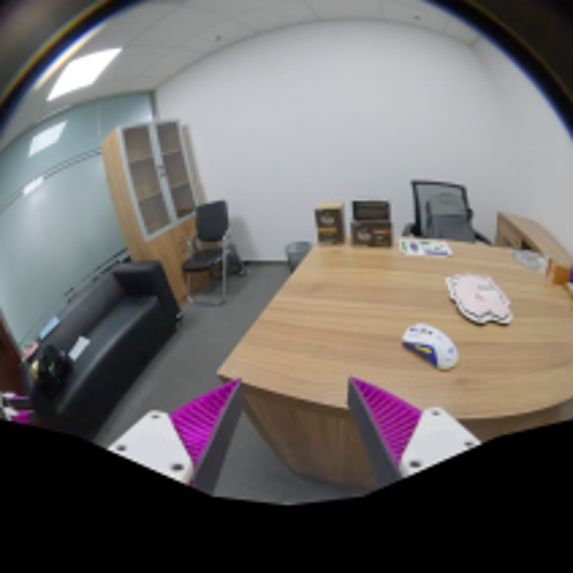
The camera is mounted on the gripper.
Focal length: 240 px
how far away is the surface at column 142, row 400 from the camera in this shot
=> about 1.21m
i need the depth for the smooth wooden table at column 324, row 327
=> about 0.50m
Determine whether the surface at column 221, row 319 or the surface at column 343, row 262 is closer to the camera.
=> the surface at column 343, row 262
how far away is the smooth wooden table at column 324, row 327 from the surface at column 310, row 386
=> about 0.16m
